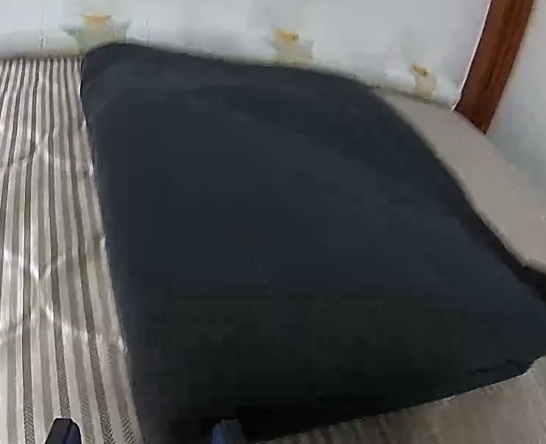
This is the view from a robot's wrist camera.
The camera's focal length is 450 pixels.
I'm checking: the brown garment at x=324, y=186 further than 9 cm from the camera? There isn't a brown garment in this view.
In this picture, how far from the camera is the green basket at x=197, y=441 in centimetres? There isn't a green basket in this view.
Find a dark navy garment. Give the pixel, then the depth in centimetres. x=299, y=247, 19.4 cm
